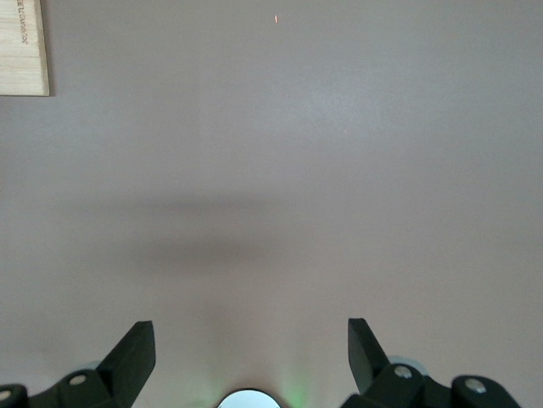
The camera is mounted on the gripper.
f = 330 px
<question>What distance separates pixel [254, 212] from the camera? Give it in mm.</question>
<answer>That's 639mm.</answer>
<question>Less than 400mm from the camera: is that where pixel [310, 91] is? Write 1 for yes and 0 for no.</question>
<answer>0</answer>
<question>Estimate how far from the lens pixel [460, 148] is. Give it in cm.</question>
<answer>I'd say 60.5cm.</answer>
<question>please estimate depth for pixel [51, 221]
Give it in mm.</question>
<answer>It's 655mm away.</answer>
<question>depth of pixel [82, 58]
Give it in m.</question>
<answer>0.595m, roughly.</answer>
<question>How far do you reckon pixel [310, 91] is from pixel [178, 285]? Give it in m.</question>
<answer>It comes to 0.461m.</answer>
